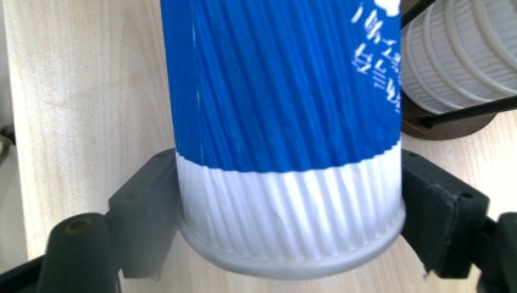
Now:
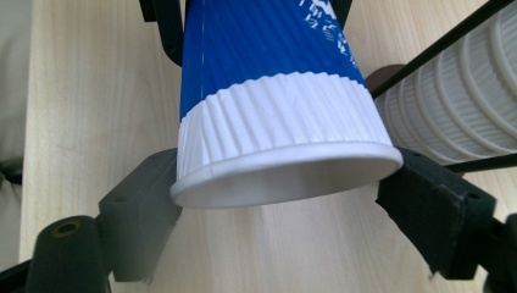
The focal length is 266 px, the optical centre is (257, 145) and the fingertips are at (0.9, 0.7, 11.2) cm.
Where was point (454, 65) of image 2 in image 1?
out of view
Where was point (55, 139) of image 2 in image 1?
[43, 96]
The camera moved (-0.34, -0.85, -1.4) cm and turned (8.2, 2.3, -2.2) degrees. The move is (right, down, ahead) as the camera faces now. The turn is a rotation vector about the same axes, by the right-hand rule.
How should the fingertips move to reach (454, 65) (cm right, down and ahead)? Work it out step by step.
Match in image 1: out of view, so can't triangulate
Depth ≈ 13.5 cm
Right of the camera = (x − centre x) × depth ÷ focal length = (454 − 257) × 13.5 ÷ 266 = 10.0 cm
Down from the camera = (y − centre y) × depth ÷ focal length = (65 − 145) × 13.5 ÷ 266 = -4.1 cm
From the fingertips = (right, down, depth) − fingertips = (10.0, -4.1, 13.5) − (0.9, 0.7, 11.2) = (9.1, -4.8, 2.3) cm
Between the fingers? no
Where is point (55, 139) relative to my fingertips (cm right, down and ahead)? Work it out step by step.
Match in image 1: (43, 96)
Lens distortion: small
With the camera's turn undone = (43, 96) rotated by (-8.2, -2.3, 2.2) degrees = (30, 125)
Disparity in x = 30 − 55 = -25 px
Pixels from centre = 30 − 257 = -227 px
Depth = (focal length × move right − pixels from centre × move ahead) ÷ disparity = (266 × (-0.34) − (-227) × (-1.4)) ÷ (-25) = (-90.44 − 317.8) ÷ (-25) = -408.24 ÷ (-25) = 16.3 cm
Right of the camera ≈ -12.6 cm
Down from the camera ≈ -0.4 cm
From the fingertips = (right, down, depth) − fingertips = (-12.6, -0.4, 16.3) − (0.9, 0.7, 11.2) = (-13.5, -1.1, 5.1) cm
Between the fingers? no
